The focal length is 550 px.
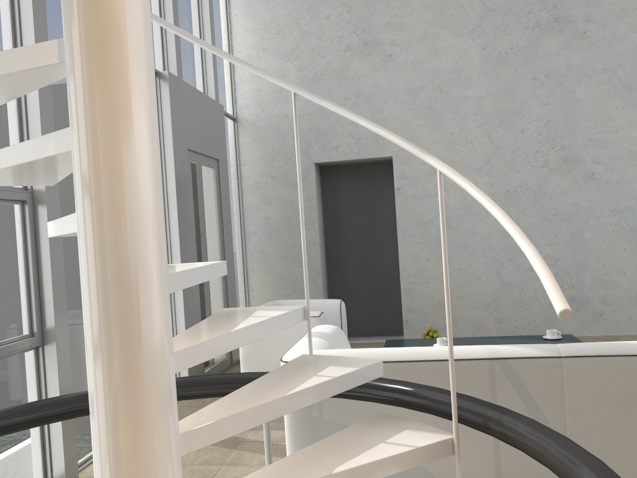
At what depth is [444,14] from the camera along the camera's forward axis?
20.0 ft

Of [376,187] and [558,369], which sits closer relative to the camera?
[558,369]

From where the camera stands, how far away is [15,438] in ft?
9.07

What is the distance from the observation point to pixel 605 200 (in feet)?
19.2

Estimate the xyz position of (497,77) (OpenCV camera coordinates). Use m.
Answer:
(1.95, -1.76, 6.01)

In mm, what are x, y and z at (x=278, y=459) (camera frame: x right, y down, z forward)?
(-232, 1273, 3193)

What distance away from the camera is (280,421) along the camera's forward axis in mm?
3830

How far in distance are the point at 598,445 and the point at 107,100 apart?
2391mm

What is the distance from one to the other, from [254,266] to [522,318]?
10.1ft

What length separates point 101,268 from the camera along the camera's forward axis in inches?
48.4

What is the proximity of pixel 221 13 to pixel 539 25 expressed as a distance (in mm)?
3519

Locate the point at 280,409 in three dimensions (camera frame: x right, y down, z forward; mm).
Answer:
(-114, 518, 1678)

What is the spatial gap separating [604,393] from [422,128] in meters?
4.22

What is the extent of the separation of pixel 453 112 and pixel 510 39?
3.19 feet

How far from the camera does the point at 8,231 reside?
110 inches

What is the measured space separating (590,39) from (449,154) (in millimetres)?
1872

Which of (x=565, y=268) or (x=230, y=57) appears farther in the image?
(x=565, y=268)

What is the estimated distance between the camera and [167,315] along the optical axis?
1311 millimetres

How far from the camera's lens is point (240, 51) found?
21.3ft

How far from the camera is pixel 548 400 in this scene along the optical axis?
96.1 inches

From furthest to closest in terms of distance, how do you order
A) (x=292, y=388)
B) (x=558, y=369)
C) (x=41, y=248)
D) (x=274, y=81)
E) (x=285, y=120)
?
(x=285, y=120) → (x=41, y=248) → (x=558, y=369) → (x=274, y=81) → (x=292, y=388)

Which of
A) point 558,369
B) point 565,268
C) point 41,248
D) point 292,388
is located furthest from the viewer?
point 565,268

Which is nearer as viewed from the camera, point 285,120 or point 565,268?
point 565,268
